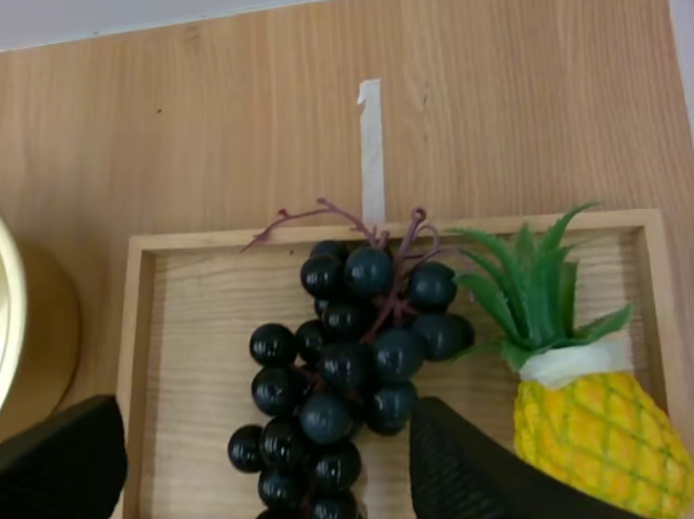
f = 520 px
Question: How far off is the pineapple at (600, 439) from whoever took this picture? A rough figure will do.
Answer: About 0.18 m

Question: The tray at (139, 393) to the pineapple at (600, 439), how far? A rough figure will do.
Answer: About 0.21 m

Question: I need the actual distance from the spot at (660, 105) to the spot at (224, 17), not the on-screen one. A rough figure will do.
Answer: About 0.25 m

Question: What's the distance to the tray at (139, 393) from the camera position? A rough figure will do.
Answer: About 0.26 m

Question: which one is more distant the spot at (211, 153) or the spot at (149, 481)
Answer: The spot at (211, 153)

Question: Would the spot at (224, 17) be farther from the viewpoint than the spot at (660, 105)? Write 1 for yes and 0 for no.
Answer: 1

Question: Estimate, in the real 3D scene, the distance from the spot at (682, 220) to the spot at (616, 224). A rough figure will do.
Answer: About 0.04 m

